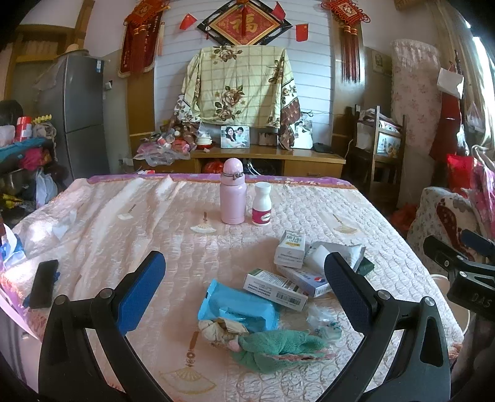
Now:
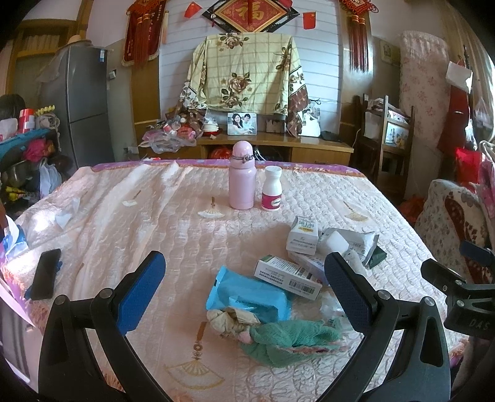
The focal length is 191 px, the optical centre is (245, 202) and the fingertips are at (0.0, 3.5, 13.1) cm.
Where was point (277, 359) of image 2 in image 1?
[264, 365]
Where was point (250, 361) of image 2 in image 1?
[240, 368]
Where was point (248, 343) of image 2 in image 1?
[237, 351]
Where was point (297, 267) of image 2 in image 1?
[284, 280]
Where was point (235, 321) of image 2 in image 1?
[224, 330]
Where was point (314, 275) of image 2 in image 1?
[301, 287]
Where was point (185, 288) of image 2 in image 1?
[178, 299]
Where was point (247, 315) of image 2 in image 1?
[236, 325]
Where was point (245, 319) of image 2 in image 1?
[234, 329]
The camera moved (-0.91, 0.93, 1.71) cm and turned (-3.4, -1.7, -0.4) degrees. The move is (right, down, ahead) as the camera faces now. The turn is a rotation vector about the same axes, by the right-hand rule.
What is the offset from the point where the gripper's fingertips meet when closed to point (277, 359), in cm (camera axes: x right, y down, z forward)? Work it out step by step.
Match in image 1: (264, 365)
Lens distortion: too large to triangulate
Depth by eye: about 15.3 cm
Right of the camera: about 3.5 cm
Down from the camera: about 17.1 cm
Offset = (right, down, depth) - fingertips = (3.5, 17.1, 15.3) - (0.0, 3.5, 13.1) = (3.5, 13.6, 2.2) cm
Would the fingertips close on that exact spot? no
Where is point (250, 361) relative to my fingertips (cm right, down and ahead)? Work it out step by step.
Match in image 1: (240, 368)
Lens distortion: too large to triangulate
Depth by eye: about 17.7 cm
Right of the camera: about 0.7 cm
Down from the camera: about 19.9 cm
Offset = (right, down, depth) - fingertips = (0.7, 19.9, 17.7) - (0.0, 3.5, 13.1) = (0.7, 16.4, 4.6) cm
Would the fingertips close on that exact spot? no
